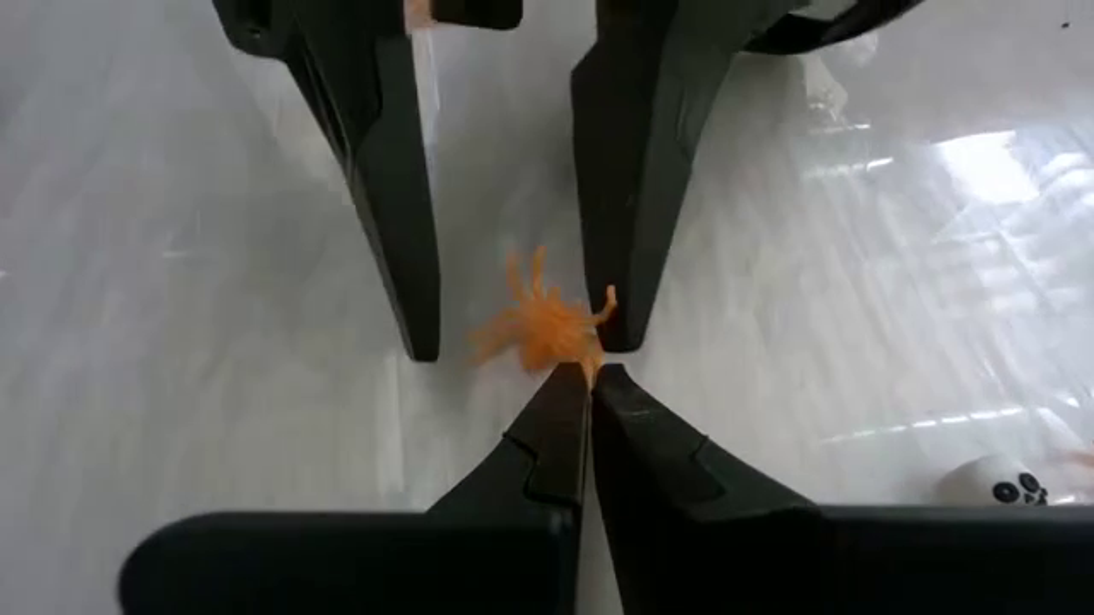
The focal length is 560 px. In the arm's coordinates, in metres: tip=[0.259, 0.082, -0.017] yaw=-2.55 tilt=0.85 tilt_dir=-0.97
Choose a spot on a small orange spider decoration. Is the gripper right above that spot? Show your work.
Small orange spider decoration: at (544, 325)
Spot straight below the gripper: (598, 399)
Gap right in the image ≈ -0.010 m
Gap up in the image ≈ 0.013 m
Image right, in the arm's axes = (cos(yaw), sin(yaw)) = (cos(-2.55), sin(-2.55)) = (-0.830, -0.558)
Image up, in the arm's axes = (-sin(yaw), cos(yaw)) = (0.558, -0.830)
Move = gap right * image right + gap up * image up = -0.010 * (-0.830, -0.558) + 0.013 * (0.558, -0.830) = (0.016, -0.005) m
Goal = tip + move = (0.259, 0.082) + (0.016, -0.005) = (0.275, 0.077) m
Length of the move = sqrt(0.016^2 + (-0.005)^2) = 0.017 m
Lined up (within 0.02 m)? 0.017 < 0.02, so yes
